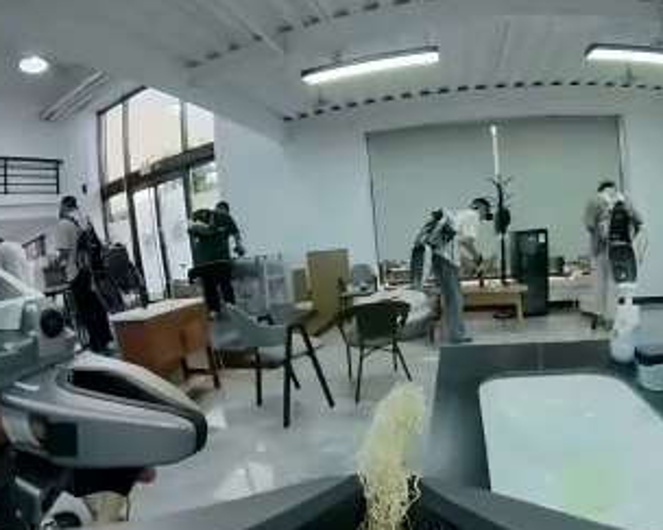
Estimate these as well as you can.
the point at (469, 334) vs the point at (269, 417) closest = the point at (269, 417)
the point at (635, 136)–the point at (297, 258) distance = 16.7 feet
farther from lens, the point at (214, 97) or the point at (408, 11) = the point at (214, 97)
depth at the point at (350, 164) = 15.3 feet
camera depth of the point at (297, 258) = 16.3 feet
